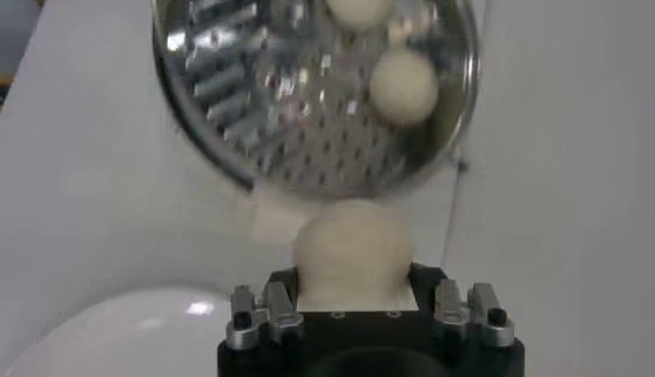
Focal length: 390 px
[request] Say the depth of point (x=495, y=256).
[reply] Looks like 21.1 in.
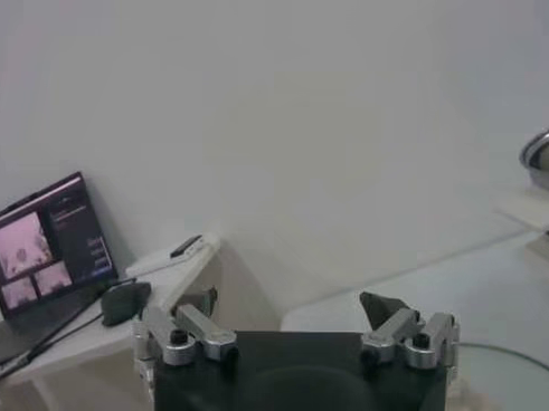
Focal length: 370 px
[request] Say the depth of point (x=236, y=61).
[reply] Looks like 27.1 in.
